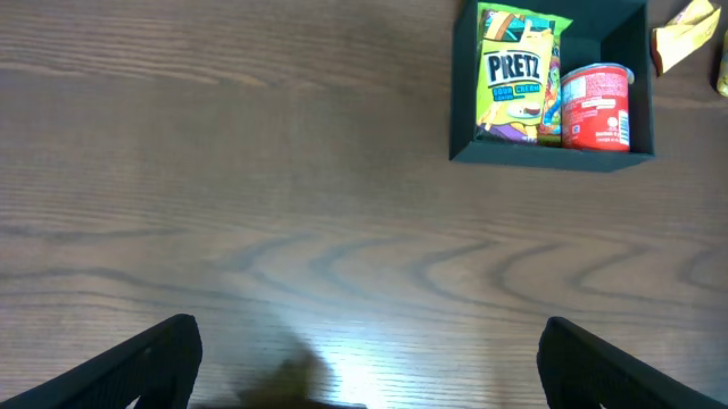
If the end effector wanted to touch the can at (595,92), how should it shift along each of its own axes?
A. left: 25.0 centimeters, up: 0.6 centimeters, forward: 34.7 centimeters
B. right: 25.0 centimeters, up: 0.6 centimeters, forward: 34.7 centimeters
B. right: 25.0 centimeters, up: 0.6 centimeters, forward: 34.7 centimeters

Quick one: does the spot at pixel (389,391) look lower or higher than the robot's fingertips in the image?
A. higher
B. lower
B. lower

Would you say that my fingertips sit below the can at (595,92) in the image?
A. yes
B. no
A. yes

